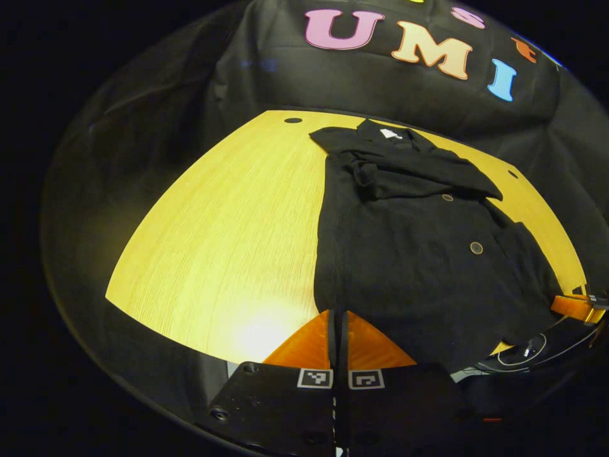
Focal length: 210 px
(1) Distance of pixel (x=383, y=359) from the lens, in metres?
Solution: 0.075 metres
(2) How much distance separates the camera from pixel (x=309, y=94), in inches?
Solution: 26.1 inches
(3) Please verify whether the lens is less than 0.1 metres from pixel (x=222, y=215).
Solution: nope
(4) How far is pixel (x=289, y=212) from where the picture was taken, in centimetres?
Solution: 25.2 centimetres
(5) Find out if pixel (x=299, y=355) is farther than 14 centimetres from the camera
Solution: nope
